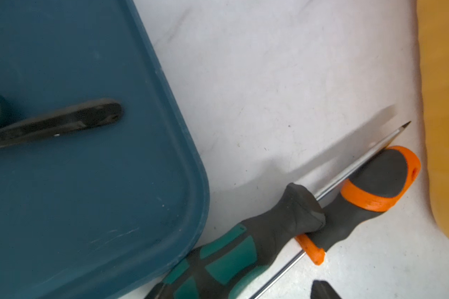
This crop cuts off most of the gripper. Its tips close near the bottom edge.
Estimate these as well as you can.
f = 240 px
distance from fingertips to the green-and-black handle near column 233, row 266?
1.1 cm
Are the gripper fingertips closer than 4 cm to the orange-and-black handle near column 376, row 182?
no
hand lined up w/ the blue tray near column 31, row 201 to within 5 cm?
no
tcp to the blue tray near column 31, row 201 along the approach axis, how far
2.4 cm
